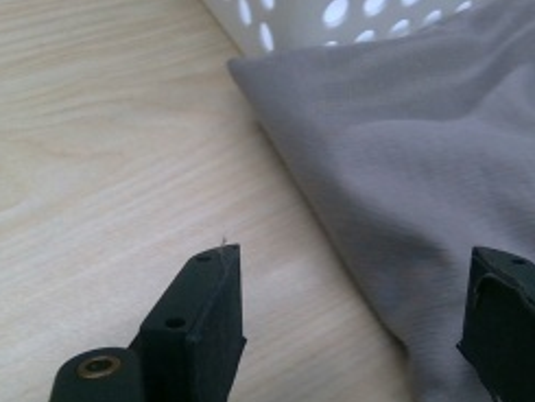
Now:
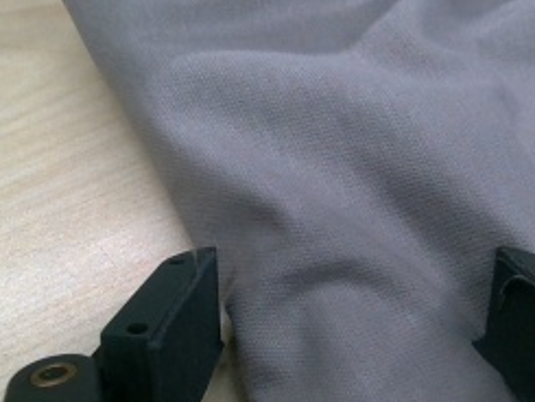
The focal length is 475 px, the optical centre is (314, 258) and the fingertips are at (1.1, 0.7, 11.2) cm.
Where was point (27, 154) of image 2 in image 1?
[203, 199]
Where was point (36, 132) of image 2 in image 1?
[206, 181]
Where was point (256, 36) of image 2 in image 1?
[397, 106]
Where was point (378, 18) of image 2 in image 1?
[491, 90]
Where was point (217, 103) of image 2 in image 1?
[384, 161]
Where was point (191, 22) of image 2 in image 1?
[348, 96]
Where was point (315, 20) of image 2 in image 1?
[438, 91]
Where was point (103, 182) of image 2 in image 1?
[268, 223]
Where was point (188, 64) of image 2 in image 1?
[360, 131]
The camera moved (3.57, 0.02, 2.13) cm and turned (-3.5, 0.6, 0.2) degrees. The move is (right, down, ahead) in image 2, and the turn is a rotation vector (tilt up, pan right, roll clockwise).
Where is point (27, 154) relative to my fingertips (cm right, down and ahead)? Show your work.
In image 1: (203, 199)
Lens distortion: small
Corrected for the turn = (203, 199) rotated by (3.5, -0.6, -0.2) degrees = (196, 169)
Parallax in x = 196 - 27 = 169 px
Pixels from centre = 196 - 314 = -118 px
Depth = (focal length · move right - pixels from centre · move ahead) / parallax = (475 · 3.57 - (-118) · 2.13) / 169 = (1695.75 - (-251.34)) / 169 = 1947.09 / 169 = 11.5 cm
Right of the camera = (x - centre x) · depth / focal length = (27 - 314) · 11.5 / 475 = -6.9 cm
Down from the camera = (y - centre y) · depth / focal length = (154 - 258) · 11.5 / 475 = -2.5 cm
From the fingertips = (right, down, depth) - fingertips = (-6.9, -2.5, 11.5) - (1.1, 0.7, 11.2) = (-8.0, -3.2, 0.3) cm
Between the fingers? no
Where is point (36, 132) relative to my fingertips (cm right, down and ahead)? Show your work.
In image 1: (206, 181)
Lens distortion: small
Corrected for the turn = (206, 181) rotated by (3.5, -0.6, -0.2) degrees = (199, 151)
Parallax in x = 199 - 36 = 163 px
Pixels from centre = 199 - 314 = -115 px
Depth = (focal length · move right - pixels from centre · move ahead) / parallax = (475 · 3.57 - (-115) · 2.13) / 163 = (1695.75 - (-244.95)) / 163 = 1940.7 / 163 = 11.9 cm
Right of the camera = (x - centre x) · depth / focal length = (36 - 314) · 11.9 / 475 = -7.0 cm
Down from the camera = (y - centre y) · depth / focal length = (132 - 258) · 11.9 / 475 = -3.2 cm
From the fingertips = (right, down, depth) - fingertips = (-7.0, -3.2, 11.9) - (1.1, 0.7, 11.2) = (-8.1, -3.9, 0.7) cm
Between the fingers? no
